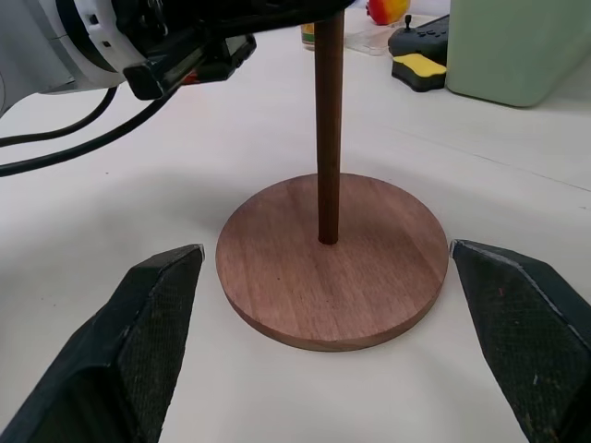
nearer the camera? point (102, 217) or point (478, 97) point (102, 217)
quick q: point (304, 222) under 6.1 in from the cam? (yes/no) no
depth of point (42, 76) 6.6 in
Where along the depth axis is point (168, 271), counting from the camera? 3.1 in
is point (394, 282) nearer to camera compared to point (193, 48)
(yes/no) no
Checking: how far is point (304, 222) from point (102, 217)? 6.1 in
